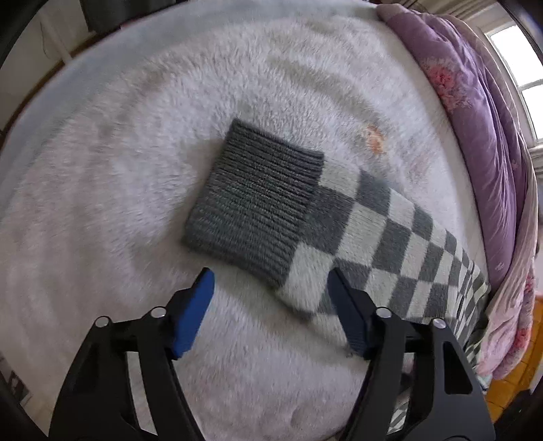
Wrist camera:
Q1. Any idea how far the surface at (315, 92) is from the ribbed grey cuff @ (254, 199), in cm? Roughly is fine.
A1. roughly 15 centimetres

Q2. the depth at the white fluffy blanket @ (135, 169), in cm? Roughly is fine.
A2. Roughly 15 centimetres.

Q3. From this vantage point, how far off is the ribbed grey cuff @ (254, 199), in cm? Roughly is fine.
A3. Around 16 centimetres.

